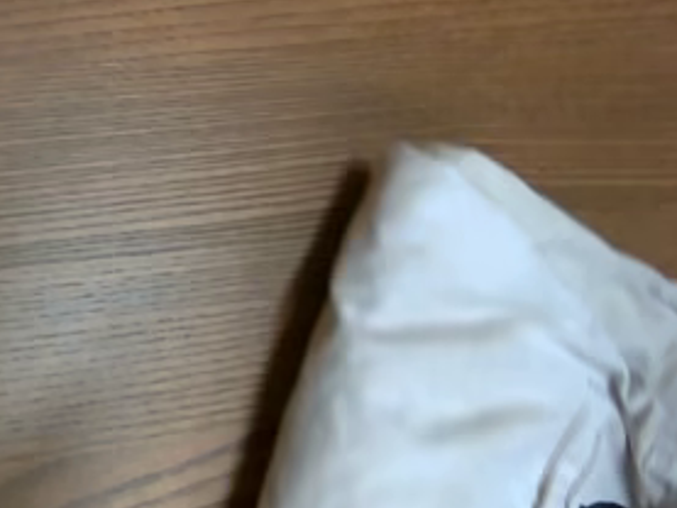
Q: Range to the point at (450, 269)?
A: 37.0 centimeters.
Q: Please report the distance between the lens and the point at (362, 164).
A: 40.4 centimeters.
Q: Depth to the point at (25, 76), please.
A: 33.7 centimeters.
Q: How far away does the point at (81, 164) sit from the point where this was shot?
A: 34.2 centimeters.
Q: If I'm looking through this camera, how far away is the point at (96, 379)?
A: 33.3 centimeters.
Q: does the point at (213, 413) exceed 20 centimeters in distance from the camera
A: Yes.
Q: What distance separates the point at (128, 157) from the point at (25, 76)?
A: 5.8 centimeters.
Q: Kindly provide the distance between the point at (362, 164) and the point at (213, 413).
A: 14.3 centimeters.
